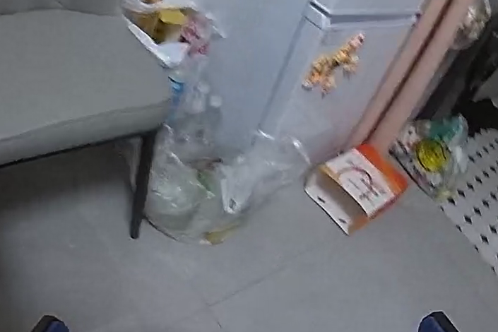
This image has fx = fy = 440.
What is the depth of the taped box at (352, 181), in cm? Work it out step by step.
Actual size: about 21.5 cm
Opposite edges: (331, 160), (381, 211)
Size in pixels = sqrt((381 - 331)^2 + (211 - 160)^2) = 71 px
Distance = focal length * actual size / size in pixels = 440 * 21.5 / 71 = 133.2 cm
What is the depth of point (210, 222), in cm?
104.1
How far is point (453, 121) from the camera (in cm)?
151.1
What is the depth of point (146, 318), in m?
0.929
